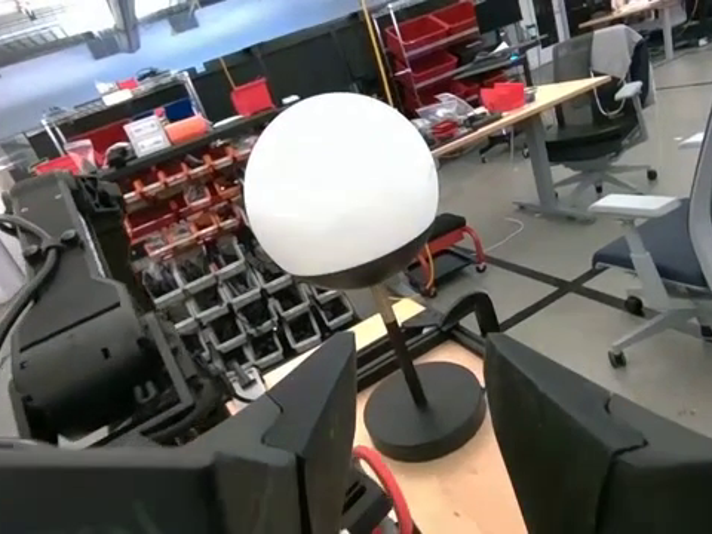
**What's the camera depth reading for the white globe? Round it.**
About 43 cm.

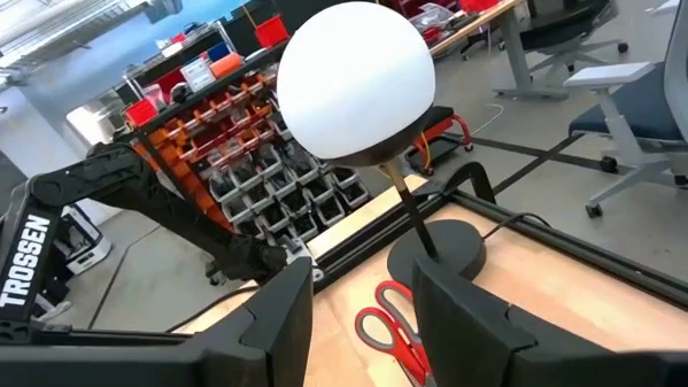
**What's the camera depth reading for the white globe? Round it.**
About 40 cm.

